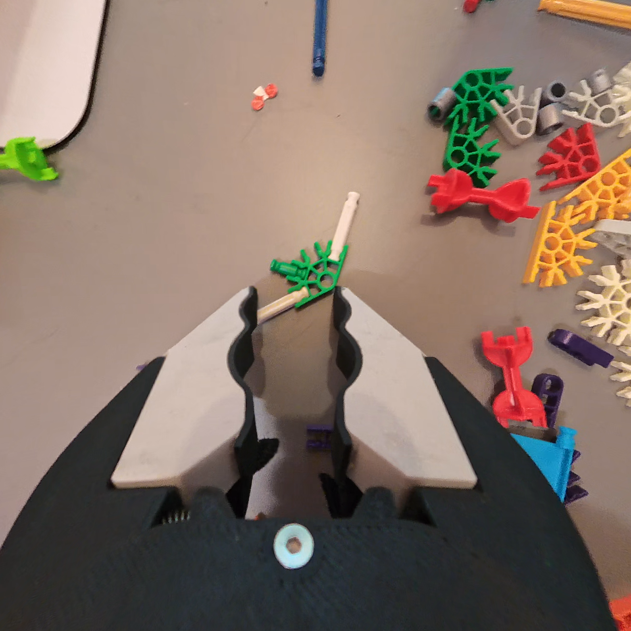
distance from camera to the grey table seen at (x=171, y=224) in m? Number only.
0.157

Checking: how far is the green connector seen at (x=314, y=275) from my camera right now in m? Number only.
0.156

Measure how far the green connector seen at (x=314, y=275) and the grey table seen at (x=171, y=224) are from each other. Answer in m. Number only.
0.076

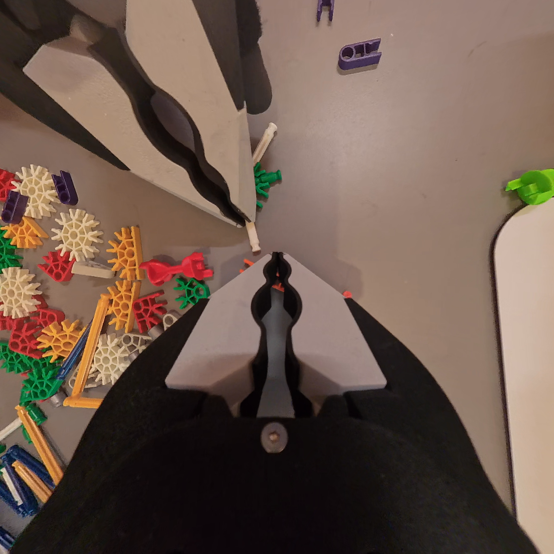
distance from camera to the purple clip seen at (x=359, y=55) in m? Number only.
0.141

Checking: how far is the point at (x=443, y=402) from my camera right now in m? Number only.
0.060

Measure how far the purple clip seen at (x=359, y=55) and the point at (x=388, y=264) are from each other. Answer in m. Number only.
0.128

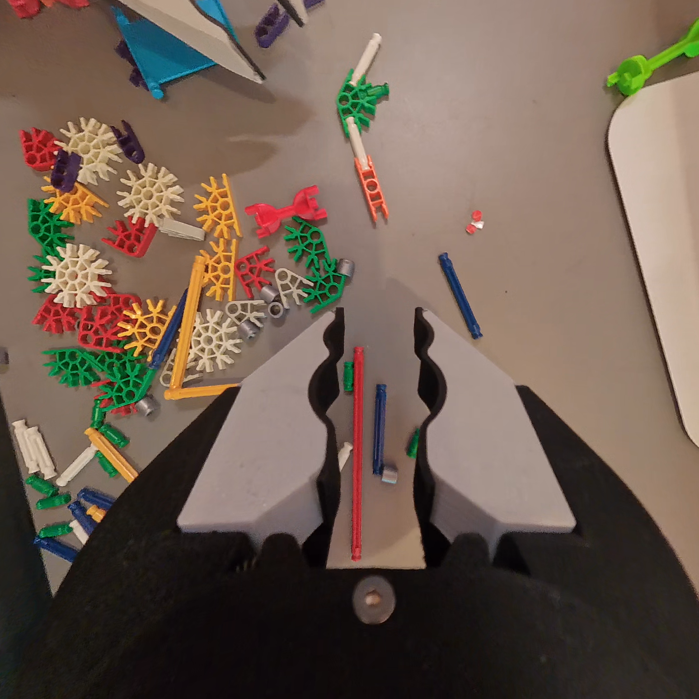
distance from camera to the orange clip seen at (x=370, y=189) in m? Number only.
0.221

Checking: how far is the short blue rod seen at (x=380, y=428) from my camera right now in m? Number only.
0.218

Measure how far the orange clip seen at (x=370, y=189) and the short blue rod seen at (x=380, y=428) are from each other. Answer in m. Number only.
0.146

